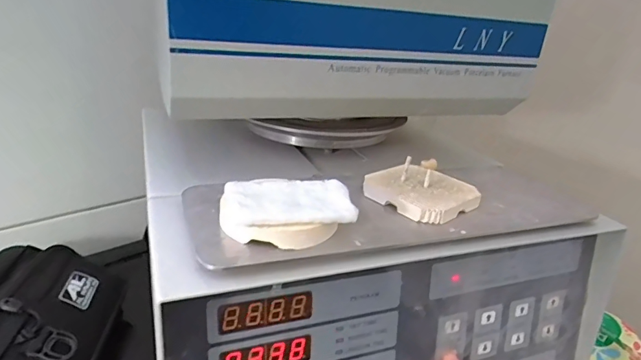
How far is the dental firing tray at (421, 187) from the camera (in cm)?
29.8
